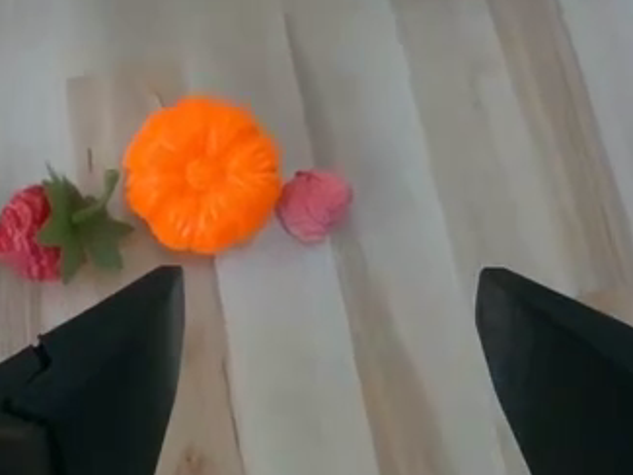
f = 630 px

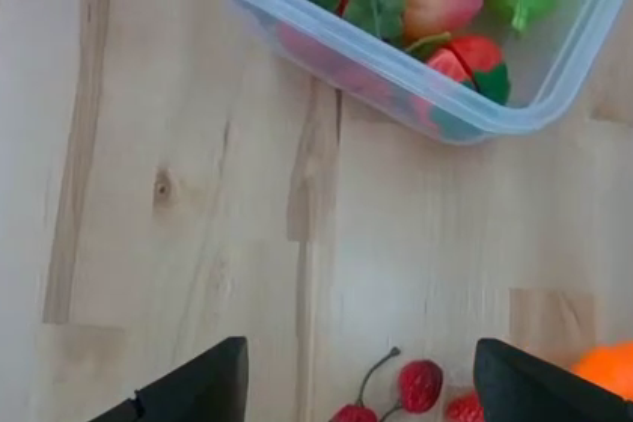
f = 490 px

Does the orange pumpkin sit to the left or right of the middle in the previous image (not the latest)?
Left
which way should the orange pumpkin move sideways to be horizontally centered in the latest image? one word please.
Left
